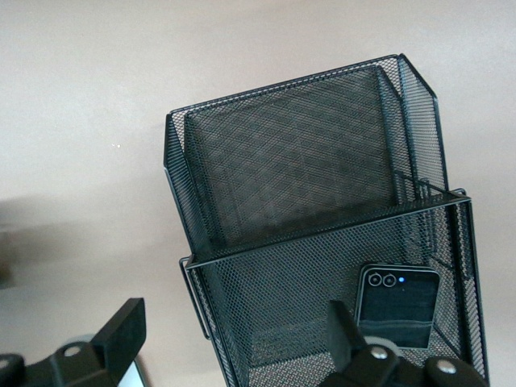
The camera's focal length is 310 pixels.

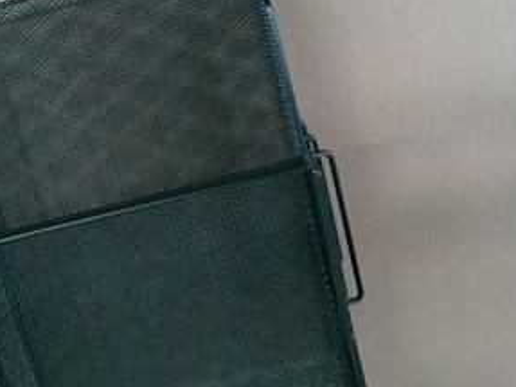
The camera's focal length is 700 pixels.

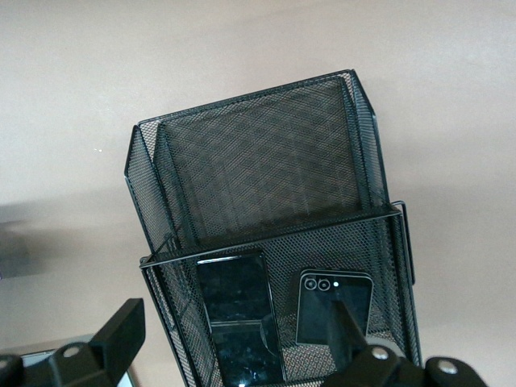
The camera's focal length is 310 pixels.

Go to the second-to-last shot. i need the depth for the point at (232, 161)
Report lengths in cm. 51.9 cm
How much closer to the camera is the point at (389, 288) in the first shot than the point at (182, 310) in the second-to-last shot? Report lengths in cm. 25.2 cm
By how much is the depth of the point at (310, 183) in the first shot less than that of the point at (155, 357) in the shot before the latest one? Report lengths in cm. 14.2 cm
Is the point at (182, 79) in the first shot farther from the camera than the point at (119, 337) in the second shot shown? no
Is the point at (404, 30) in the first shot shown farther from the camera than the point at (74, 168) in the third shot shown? no
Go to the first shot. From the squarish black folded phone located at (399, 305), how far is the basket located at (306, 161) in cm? 19.6 cm
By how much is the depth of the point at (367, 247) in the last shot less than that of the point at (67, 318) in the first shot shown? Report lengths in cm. 13.2 cm
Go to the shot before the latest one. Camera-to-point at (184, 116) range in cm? 50.9 cm
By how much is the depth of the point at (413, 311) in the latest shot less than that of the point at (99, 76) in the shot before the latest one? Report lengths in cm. 20.0 cm
